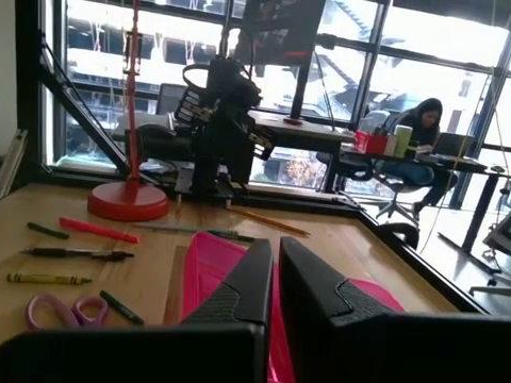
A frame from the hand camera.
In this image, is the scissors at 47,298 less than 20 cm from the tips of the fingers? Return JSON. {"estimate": false}
